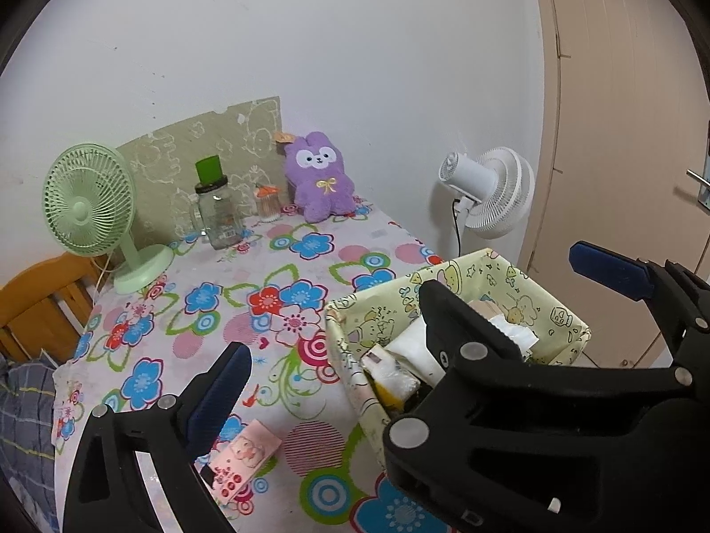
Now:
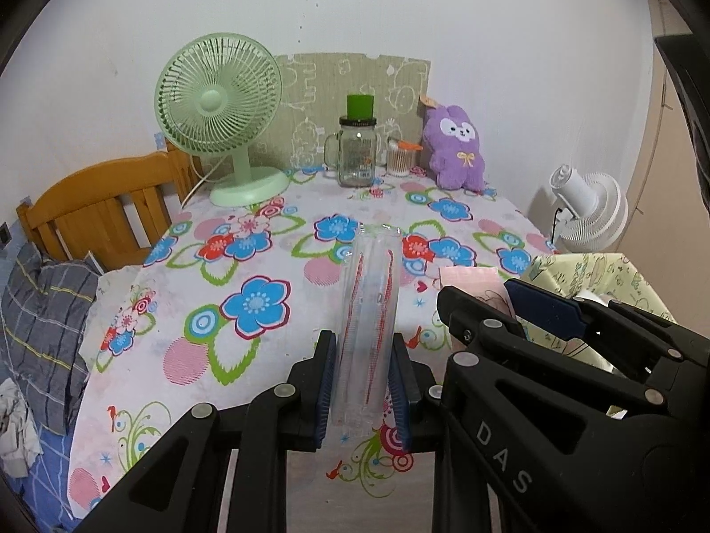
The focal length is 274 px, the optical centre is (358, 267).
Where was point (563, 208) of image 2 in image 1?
[460, 198]
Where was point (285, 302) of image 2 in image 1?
[159, 378]
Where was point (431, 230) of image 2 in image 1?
[285, 277]
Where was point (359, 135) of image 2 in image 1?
[215, 198]
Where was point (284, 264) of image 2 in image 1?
[160, 344]
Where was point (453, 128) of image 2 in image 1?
[310, 158]
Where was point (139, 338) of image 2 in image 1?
[77, 424]
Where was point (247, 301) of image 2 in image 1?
[136, 382]
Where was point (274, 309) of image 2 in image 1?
[153, 386]
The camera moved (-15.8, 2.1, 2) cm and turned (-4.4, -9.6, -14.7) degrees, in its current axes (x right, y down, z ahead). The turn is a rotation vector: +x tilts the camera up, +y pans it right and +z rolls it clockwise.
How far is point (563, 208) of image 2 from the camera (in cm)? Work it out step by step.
In image 1: (460, 198)
Lens distortion: too large to triangulate
Depth: about 64.0 cm
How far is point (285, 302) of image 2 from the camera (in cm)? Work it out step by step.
In image 1: (159, 378)
Lens distortion: too large to triangulate
Depth: about 30.2 cm
